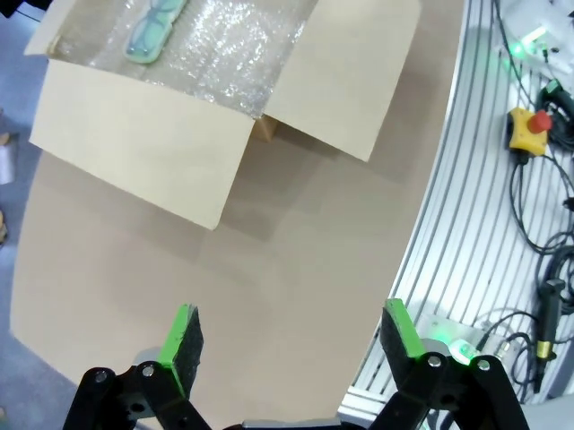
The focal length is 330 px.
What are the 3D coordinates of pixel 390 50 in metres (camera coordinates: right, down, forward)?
(0.120, -0.196, 0.329)

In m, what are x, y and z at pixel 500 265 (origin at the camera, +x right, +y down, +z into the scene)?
(0.414, 0.089, 0.530)

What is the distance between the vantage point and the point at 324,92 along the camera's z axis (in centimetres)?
31.8

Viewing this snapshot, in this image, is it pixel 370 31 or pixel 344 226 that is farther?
pixel 344 226

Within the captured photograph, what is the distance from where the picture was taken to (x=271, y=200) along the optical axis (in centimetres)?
41.4

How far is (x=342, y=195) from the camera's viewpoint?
41.0 cm

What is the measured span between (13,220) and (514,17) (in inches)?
82.44

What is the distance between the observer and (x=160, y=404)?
3.09 inches

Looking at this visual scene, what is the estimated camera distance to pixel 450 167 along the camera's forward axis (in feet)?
1.79

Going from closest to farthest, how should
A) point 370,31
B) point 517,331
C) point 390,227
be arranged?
point 370,31 < point 390,227 < point 517,331

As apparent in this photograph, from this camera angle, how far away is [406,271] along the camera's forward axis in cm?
53.6

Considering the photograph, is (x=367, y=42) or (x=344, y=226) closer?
(x=367, y=42)

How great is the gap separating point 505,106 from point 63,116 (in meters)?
0.79

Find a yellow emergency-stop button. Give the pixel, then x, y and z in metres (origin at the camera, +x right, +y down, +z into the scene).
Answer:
(532, 126), at (0.460, -0.174, 0.468)

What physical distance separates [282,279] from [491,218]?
0.42 meters

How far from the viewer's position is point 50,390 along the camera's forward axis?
3.690 feet

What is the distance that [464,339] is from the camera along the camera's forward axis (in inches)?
19.28

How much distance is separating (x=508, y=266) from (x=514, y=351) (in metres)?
0.18
